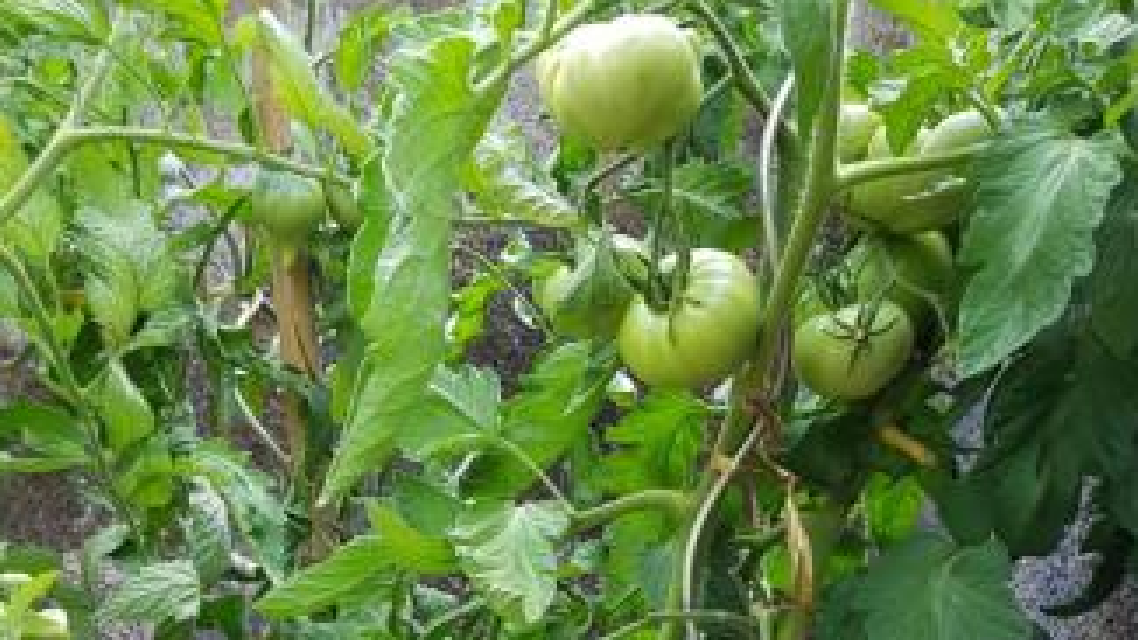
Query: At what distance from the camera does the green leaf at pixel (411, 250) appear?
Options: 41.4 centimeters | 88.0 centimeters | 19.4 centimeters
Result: 88.0 centimeters
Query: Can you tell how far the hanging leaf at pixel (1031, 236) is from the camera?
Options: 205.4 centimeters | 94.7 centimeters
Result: 94.7 centimeters
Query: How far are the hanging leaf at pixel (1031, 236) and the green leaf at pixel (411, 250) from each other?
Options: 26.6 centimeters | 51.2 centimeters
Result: 26.6 centimeters
